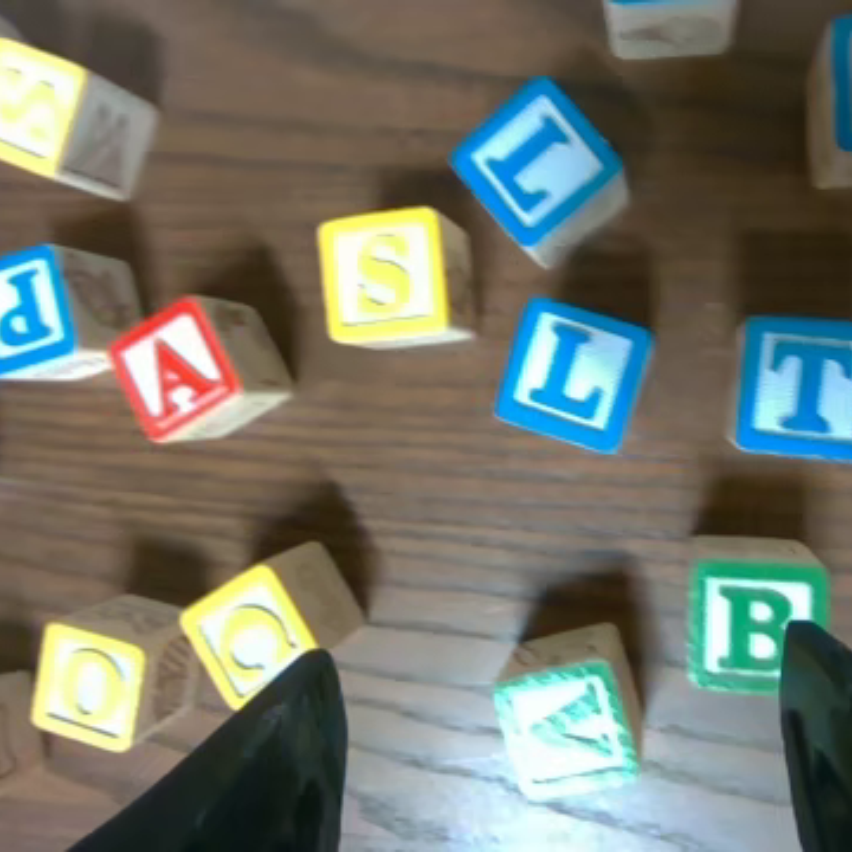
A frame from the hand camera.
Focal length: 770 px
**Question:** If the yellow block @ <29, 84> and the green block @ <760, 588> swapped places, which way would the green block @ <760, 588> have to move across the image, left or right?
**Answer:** left

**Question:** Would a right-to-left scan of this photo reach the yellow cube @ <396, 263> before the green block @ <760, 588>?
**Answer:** no

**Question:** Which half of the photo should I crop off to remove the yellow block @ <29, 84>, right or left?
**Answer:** left

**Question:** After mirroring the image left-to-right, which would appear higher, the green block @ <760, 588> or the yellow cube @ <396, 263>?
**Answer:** the yellow cube

